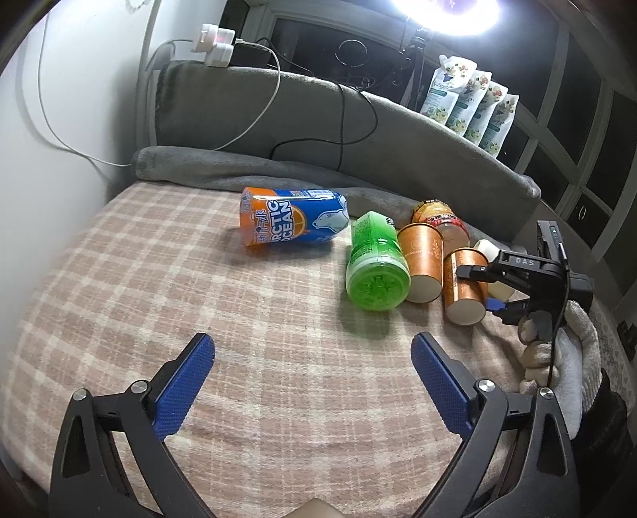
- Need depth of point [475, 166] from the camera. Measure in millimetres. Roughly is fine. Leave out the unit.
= 364
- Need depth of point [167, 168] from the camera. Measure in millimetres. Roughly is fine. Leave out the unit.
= 315
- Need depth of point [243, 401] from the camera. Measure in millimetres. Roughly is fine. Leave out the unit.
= 153
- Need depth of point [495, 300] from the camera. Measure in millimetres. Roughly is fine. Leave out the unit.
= 265
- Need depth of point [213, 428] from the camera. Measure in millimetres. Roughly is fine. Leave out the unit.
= 131
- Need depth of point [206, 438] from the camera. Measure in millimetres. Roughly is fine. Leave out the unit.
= 123
